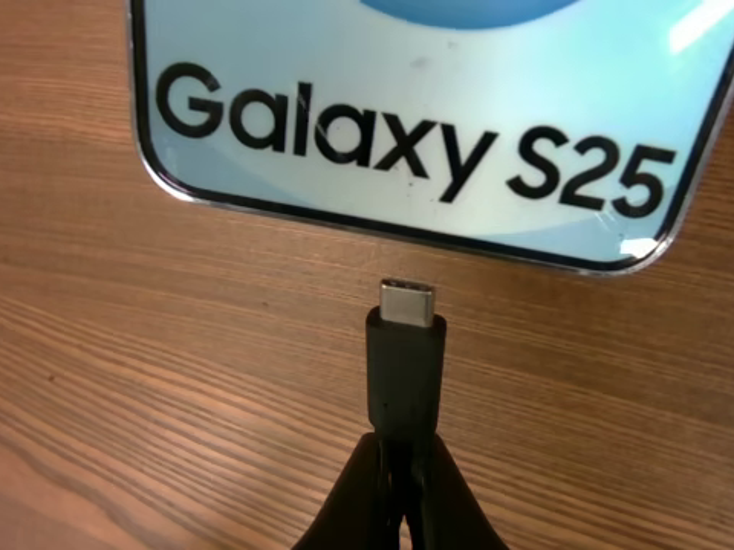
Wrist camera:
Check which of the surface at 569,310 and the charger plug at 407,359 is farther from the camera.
The surface at 569,310.
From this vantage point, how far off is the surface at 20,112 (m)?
0.364 m.
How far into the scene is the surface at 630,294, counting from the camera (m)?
0.216 m.
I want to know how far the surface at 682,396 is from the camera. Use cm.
21.0 cm.
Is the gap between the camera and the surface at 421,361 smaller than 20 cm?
Yes.
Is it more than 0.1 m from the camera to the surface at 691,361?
Yes.
